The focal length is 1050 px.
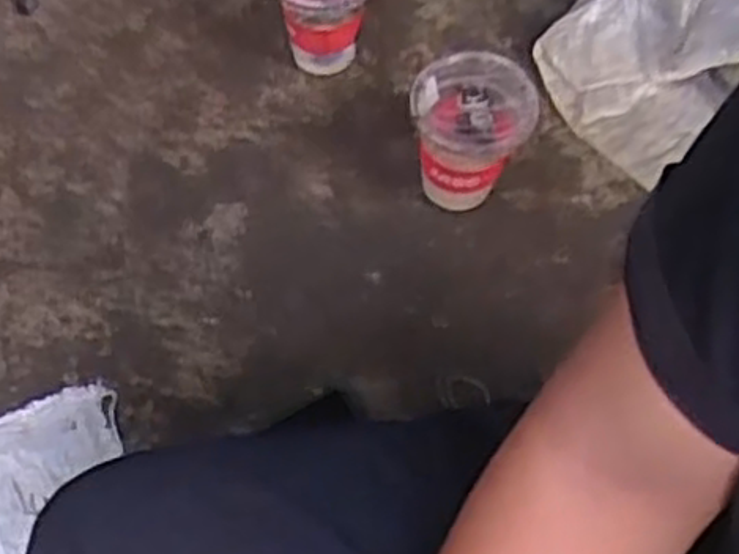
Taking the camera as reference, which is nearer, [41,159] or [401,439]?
[401,439]

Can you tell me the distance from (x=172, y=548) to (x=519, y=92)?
46.4cm

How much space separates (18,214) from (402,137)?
0.344 meters

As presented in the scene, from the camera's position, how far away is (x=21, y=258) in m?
0.855

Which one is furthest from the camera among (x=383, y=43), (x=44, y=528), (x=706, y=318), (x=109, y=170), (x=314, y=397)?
(x=383, y=43)

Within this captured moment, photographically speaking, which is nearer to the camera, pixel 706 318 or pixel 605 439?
pixel 706 318

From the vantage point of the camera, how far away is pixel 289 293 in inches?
33.19

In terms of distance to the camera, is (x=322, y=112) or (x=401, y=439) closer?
(x=401, y=439)

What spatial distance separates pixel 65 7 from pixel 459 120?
42.2 cm

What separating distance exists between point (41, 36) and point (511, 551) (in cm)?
72.3

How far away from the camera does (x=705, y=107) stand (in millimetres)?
944

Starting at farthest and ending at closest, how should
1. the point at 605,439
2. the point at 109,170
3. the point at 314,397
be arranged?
the point at 109,170 > the point at 314,397 > the point at 605,439

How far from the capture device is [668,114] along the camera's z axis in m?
0.952

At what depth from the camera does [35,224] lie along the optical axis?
34.28 inches

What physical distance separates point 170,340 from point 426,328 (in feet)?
0.666

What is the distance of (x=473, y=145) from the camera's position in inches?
31.66

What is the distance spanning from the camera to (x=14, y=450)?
0.755m

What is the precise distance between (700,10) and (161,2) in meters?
0.490

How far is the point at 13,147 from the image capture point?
89.8 centimetres

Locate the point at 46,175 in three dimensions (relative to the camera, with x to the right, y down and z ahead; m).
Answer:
(-0.279, -0.088, 0.890)

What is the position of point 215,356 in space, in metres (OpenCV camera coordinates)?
(-0.120, 0.062, 0.813)

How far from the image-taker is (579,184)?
3.023ft

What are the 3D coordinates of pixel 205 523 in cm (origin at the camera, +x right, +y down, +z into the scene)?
(-8.1, 12.1, 51.1)
